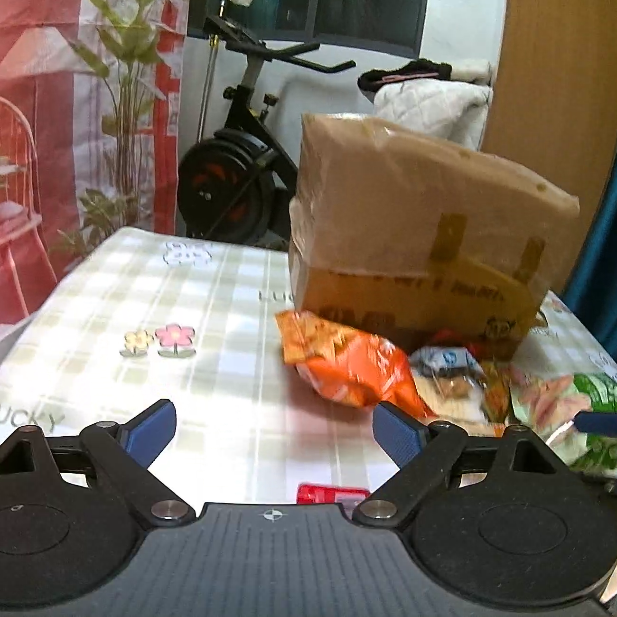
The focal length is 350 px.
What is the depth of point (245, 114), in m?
1.121
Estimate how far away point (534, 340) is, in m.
0.439
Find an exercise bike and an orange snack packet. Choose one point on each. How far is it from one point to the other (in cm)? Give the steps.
Exercise bike: at (229, 196), depth ≈ 129.1 cm
Orange snack packet: at (353, 367), depth ≈ 24.5 cm
Gap across the image ≈ 55.6 cm
Depth gap = 129.1 - 24.5 = 104.6 cm
Distance = √(gap across the image² + depth gap²) = √(55.6² + 104.6²) = 118.5 cm
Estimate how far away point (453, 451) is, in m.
0.078
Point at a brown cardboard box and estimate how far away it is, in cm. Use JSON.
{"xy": [416, 236], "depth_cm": 29.2}
